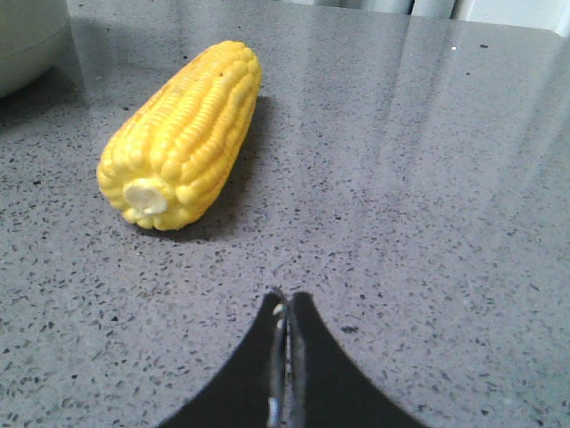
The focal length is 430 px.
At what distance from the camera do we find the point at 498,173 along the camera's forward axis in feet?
0.874

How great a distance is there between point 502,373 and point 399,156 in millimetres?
147

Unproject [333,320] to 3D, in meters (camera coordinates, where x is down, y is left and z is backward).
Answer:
(0.044, -0.017, -0.166)

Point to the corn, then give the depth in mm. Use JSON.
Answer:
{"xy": [183, 134], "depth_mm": 180}

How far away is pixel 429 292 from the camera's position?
0.183 m

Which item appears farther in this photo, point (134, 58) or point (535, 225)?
point (134, 58)

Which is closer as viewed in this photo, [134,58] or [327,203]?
[327,203]

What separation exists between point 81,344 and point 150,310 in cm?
2.5

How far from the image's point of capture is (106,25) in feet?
1.380

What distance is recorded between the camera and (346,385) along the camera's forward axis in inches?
2.83

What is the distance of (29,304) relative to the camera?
160mm

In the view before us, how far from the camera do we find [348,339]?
16.0cm

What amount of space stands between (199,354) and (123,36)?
344 mm

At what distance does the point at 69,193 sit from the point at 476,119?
27.8cm

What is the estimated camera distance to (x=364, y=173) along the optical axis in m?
0.252

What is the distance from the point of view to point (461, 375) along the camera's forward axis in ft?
0.502

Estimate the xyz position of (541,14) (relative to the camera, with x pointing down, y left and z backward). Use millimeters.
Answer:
(-247, -329, -573)

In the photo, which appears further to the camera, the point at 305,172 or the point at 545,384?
the point at 305,172
